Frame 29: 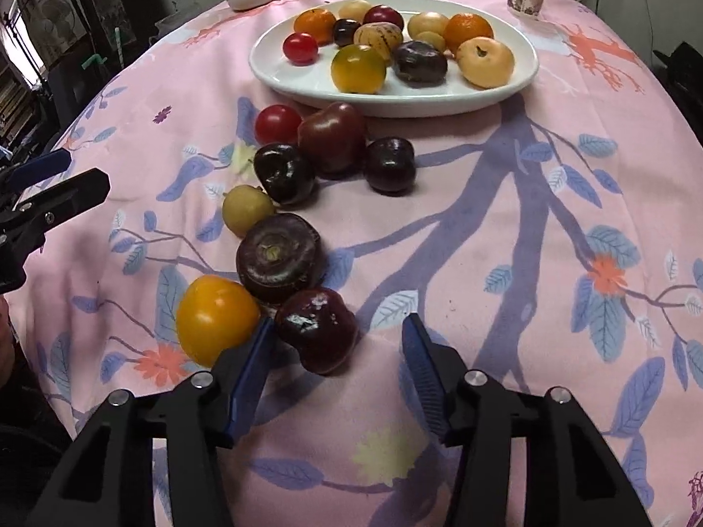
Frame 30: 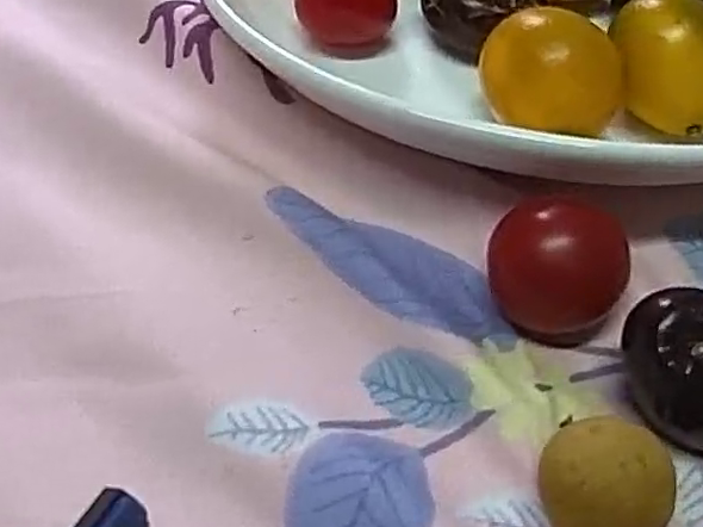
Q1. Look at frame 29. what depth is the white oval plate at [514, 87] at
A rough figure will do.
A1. 6 in

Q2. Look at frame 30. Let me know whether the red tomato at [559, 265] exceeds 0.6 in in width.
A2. Yes

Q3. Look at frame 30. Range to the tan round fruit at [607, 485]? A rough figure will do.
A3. 5 in

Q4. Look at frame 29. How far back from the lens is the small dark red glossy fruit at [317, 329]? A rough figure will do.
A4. 4 in

